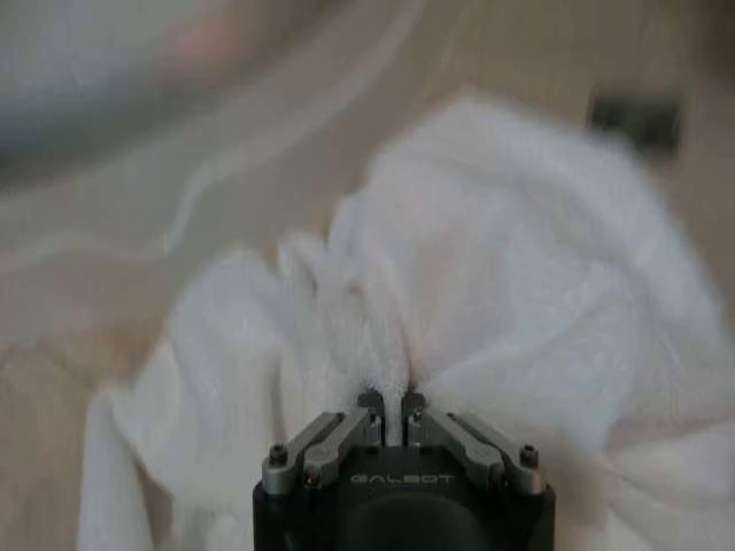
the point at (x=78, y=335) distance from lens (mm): 286
